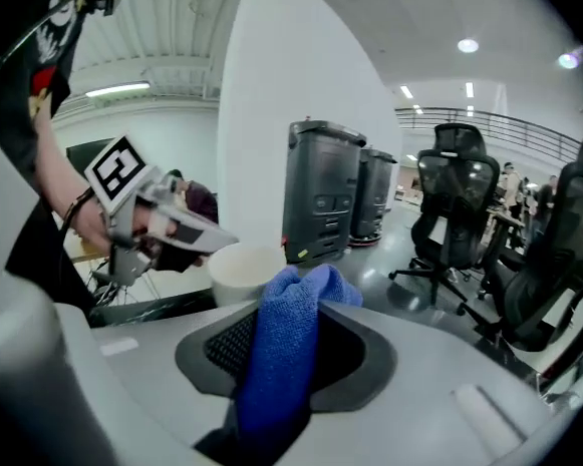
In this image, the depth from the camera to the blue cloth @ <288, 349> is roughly 0.077 meters.
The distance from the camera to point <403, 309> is 0.205 meters.
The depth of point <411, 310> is 0.200 meters.
